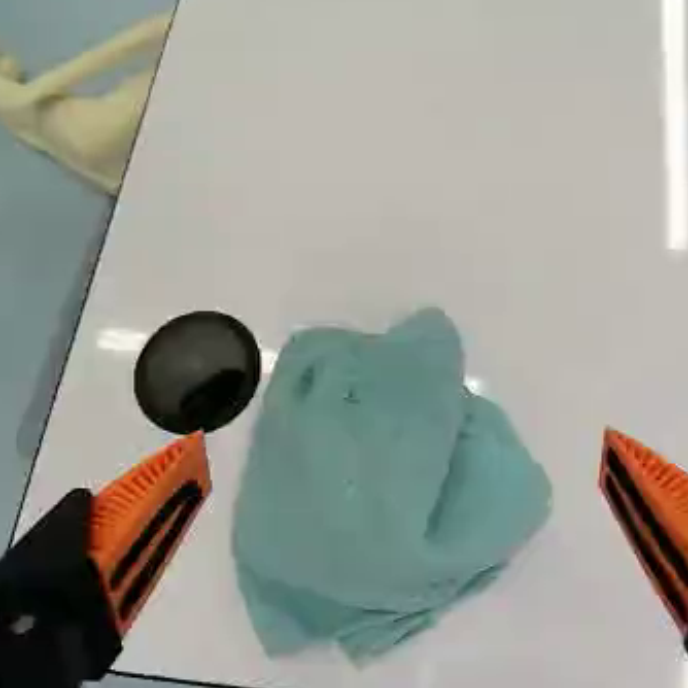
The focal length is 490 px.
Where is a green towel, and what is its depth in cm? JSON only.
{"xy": [390, 495], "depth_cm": 24.2}
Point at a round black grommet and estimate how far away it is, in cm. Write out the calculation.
Position in the image: (198, 367)
Endpoints: (134, 372), (260, 372)
Size in the image = 260 - 134 = 126 px
True size ~ 8.6 cm
Depth = focal length * true size / size in the image = 490 * 8.6 / 126 = 33.4 cm
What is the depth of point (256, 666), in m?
0.279
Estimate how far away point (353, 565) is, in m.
0.252
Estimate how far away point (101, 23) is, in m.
1.443
